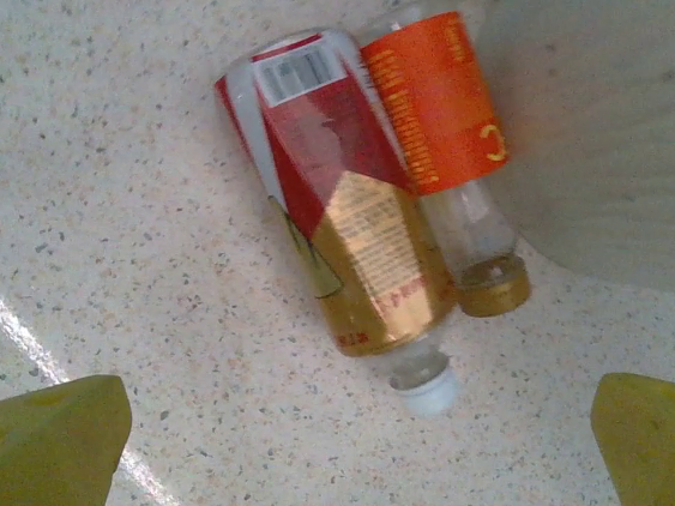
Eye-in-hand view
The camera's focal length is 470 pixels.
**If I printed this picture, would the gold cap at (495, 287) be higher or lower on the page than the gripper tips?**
Higher

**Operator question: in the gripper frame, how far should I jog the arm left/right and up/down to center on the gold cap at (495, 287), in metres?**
0.070 metres right and 0.060 metres down

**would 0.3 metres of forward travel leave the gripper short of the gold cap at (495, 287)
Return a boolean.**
False

